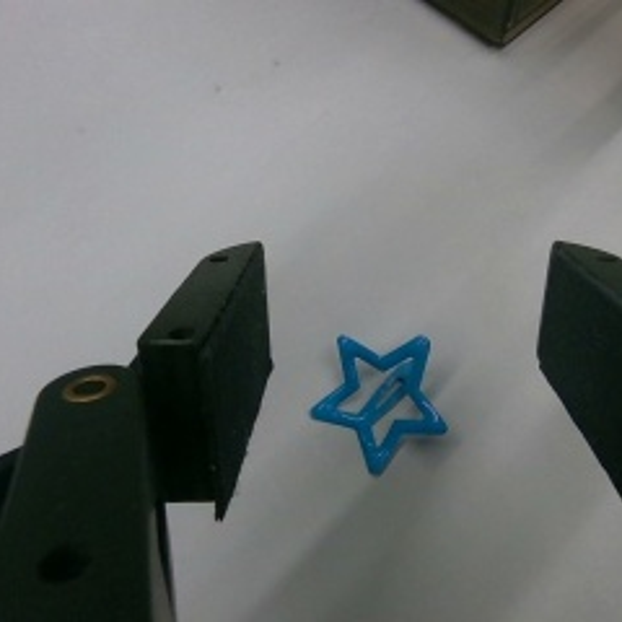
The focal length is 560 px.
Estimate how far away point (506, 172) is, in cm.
15.7
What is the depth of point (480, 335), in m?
0.14
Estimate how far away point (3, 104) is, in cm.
17.3
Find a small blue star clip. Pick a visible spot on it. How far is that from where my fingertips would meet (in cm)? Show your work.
Where the fingertips would meet: pixel (418, 321), depth ≈ 11.2 cm
Small blue star clip: pixel (408, 358), depth ≈ 13.6 cm
Ahead = object depth - fingertip depth = 13.6 - 11.2 = 2.4 cm
Right of the fingertips ≈ 0.0 cm
Down from the fingertips ≈ 0.9 cm
Straight-line distance = √(ahead² + right² + down²) = √(2.4² + 0.0² + 0.9²) = 2.6 cm
